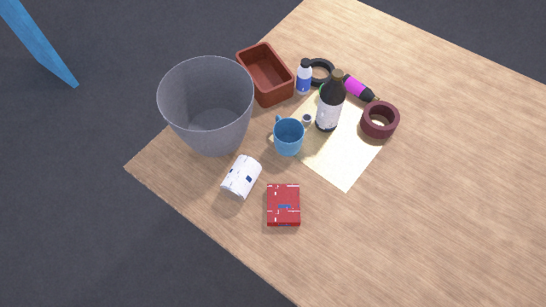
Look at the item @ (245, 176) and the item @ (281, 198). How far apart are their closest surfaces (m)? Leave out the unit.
0.03
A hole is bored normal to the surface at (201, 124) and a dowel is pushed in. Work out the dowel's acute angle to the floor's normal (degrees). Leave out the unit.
0
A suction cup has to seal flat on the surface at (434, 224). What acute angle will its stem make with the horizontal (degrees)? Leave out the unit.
90
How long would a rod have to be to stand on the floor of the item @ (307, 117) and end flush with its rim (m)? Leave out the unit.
0.02
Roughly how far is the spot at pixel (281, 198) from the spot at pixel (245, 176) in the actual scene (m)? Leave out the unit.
0.11
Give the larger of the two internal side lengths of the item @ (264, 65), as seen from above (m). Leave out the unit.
0.18
